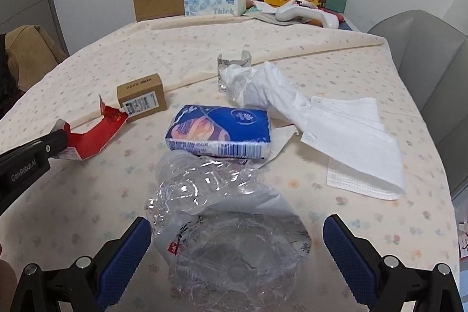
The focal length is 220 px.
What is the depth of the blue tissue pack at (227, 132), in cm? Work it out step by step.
True size ≈ 7.4 cm
Opposite edges: (168, 127), (271, 136)
Apparent size = √((271 − 168)² + (136 − 127)²) = 103 px
Depth = focal length × true size ÷ apparent size = 220 × 7.4 ÷ 103 = 15.8 cm
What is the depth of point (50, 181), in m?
0.152
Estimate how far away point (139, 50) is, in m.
0.332
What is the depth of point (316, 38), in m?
0.317
